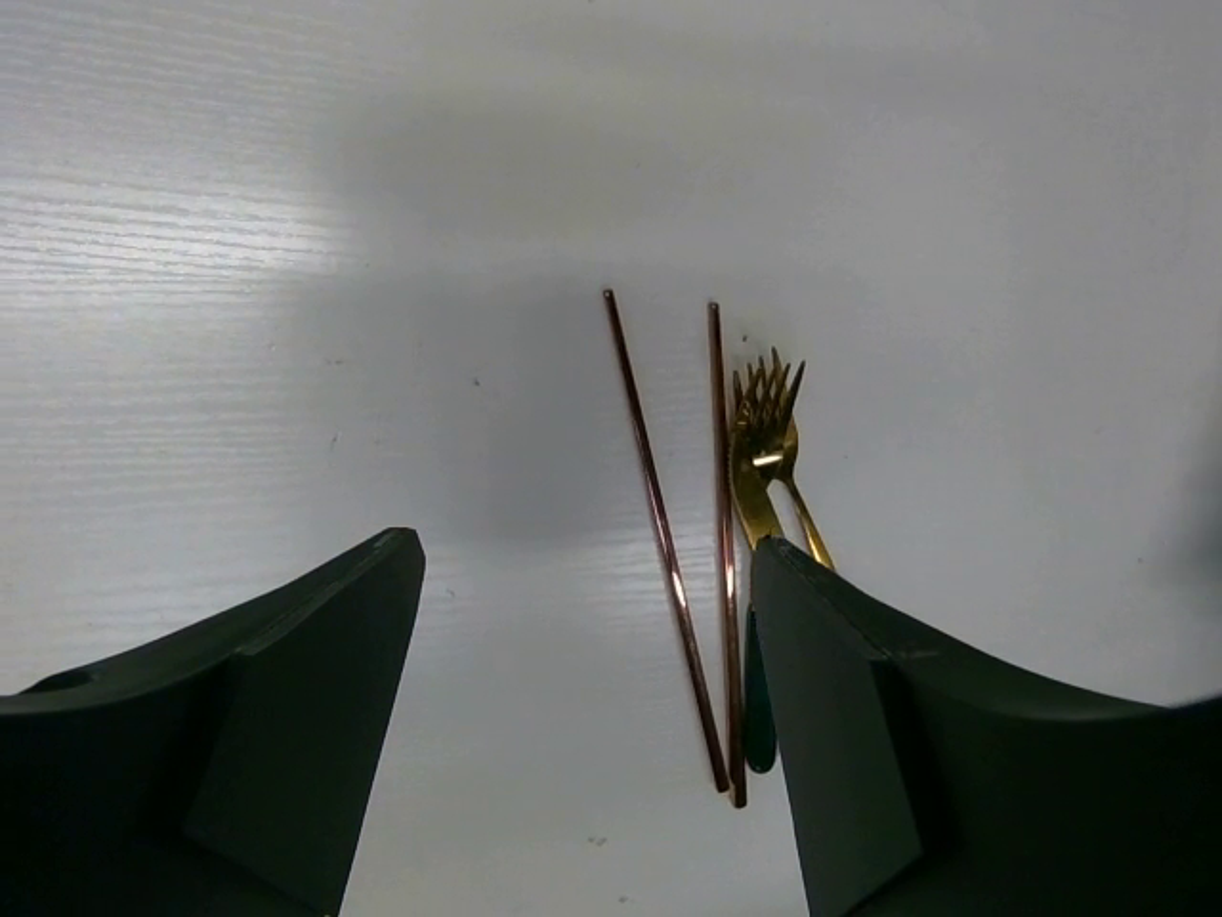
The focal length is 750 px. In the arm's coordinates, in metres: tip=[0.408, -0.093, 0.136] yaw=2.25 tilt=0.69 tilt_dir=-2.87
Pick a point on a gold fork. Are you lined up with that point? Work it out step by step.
Gold fork: pixel (764, 440)
Spot straight below the gripper: (488, 426)
Gap right in the image ≈ 0.105 m
Gap up in the image ≈ -0.010 m
Image right, in the arm's axes = (cos(yaw), sin(yaw)) = (cos(2.25), sin(2.25)) = (-0.628, 0.778)
Image up, in the arm's axes = (-sin(yaw), cos(yaw)) = (-0.778, -0.628)
Move = gap right × image right + gap up × image up = 0.105 × (-0.628, 0.778) + (-0.010) × (-0.778, -0.628) = (-0.058, 0.088) m
Goal = tip + move = (0.408, -0.093) + (-0.058, 0.088) = (0.350, -0.005) m
Distance to move = √((-0.058)² + 0.088²) = 0.105 m
Lined up (within 0.02 m)? 0.105 ≥ 0.02, so no
